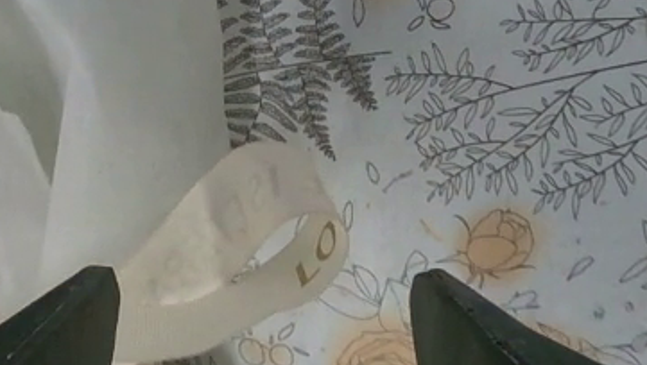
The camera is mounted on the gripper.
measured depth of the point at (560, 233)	8.2 inches.
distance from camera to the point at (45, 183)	7.6 inches.
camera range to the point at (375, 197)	8.8 inches.
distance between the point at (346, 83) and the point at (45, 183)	3.4 inches.
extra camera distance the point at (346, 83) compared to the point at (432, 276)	3.2 inches.
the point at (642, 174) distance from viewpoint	7.8 inches.
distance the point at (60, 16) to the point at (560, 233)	5.4 inches.
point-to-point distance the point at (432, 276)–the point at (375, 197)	3.4 inches.
